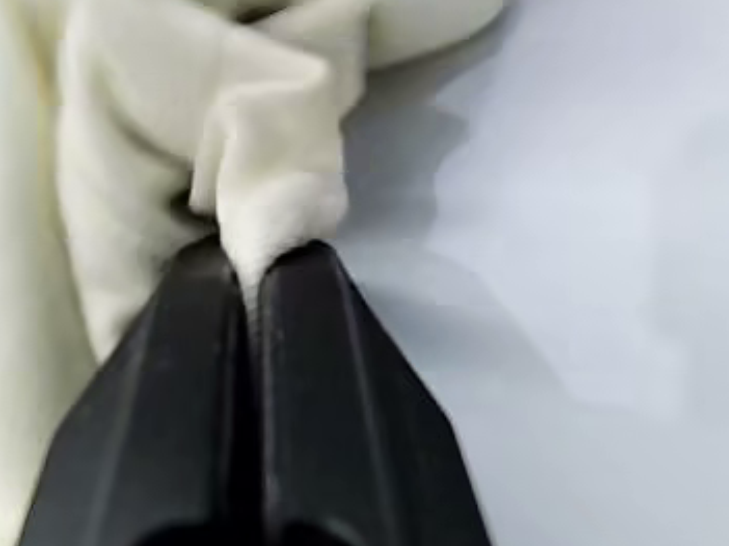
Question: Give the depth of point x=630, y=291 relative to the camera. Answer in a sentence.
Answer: Along the camera's viewing axis, point x=630, y=291 is 0.093 meters out.

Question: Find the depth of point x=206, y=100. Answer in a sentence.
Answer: The estimated depth of point x=206, y=100 from the camera is 0.083 meters.

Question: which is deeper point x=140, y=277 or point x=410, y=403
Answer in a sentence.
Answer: In terms of distance to the camera, between point x=140, y=277 and point x=410, y=403 the larger belongs to point x=140, y=277.

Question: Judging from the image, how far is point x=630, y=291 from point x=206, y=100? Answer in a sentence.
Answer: Going straight from point x=630, y=291 to point x=206, y=100 covers 0.065 meters.

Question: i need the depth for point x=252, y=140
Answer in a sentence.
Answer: The range from the camera to point x=252, y=140 is 0.078 meters.

